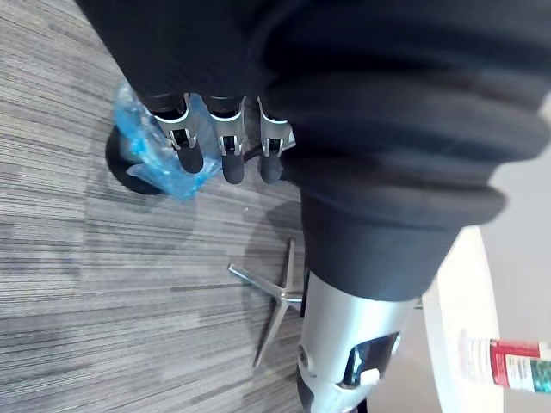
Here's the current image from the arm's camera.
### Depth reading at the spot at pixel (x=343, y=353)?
69 millimetres

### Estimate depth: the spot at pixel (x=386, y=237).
58 millimetres

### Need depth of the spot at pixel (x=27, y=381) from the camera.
437 millimetres

